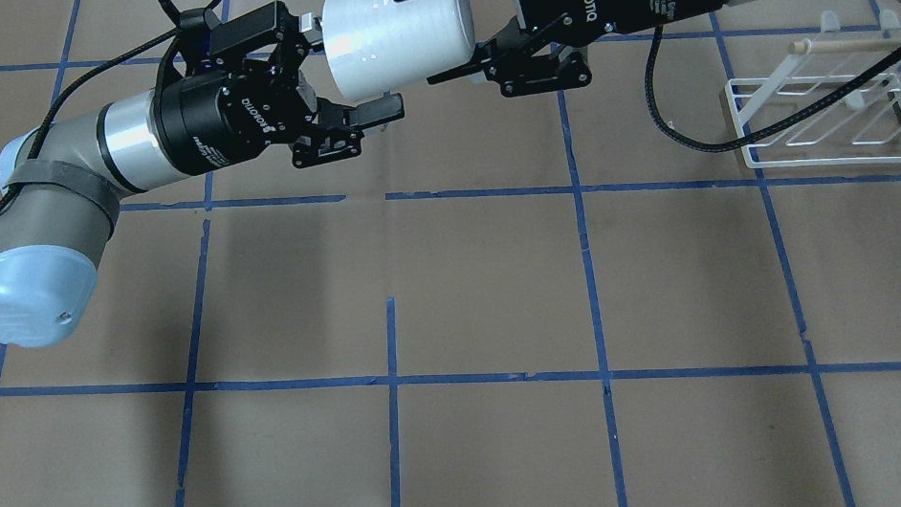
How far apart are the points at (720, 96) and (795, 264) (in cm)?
24.6
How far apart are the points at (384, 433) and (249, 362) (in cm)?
18.3
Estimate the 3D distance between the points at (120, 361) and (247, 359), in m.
0.155
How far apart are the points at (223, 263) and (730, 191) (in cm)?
66.1
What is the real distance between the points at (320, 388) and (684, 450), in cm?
41.1
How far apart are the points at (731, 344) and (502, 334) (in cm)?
26.4
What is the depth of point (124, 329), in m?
0.831
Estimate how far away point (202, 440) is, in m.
0.769
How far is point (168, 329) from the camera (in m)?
0.830
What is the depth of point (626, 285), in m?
0.822
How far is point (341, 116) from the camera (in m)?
0.545
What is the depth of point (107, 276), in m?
0.862
